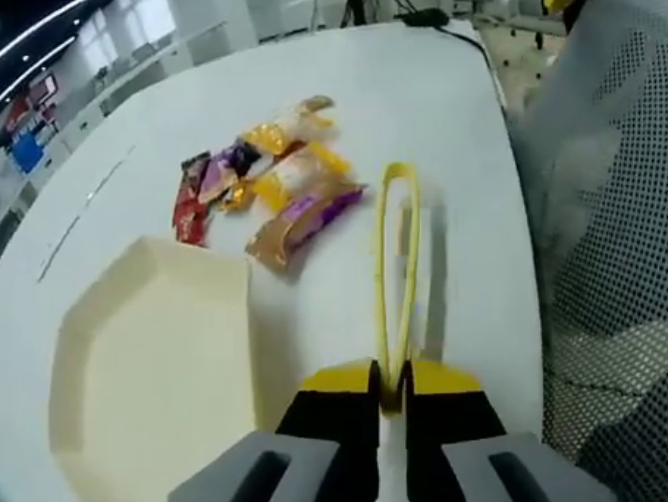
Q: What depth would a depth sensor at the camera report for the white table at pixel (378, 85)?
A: 33.7 cm.
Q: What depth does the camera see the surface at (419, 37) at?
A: 44.6 cm.
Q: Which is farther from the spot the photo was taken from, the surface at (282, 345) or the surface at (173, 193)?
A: The surface at (173, 193).
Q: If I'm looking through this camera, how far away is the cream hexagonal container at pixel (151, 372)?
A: 16.8 cm.
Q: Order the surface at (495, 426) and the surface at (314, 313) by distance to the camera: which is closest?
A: The surface at (495, 426).
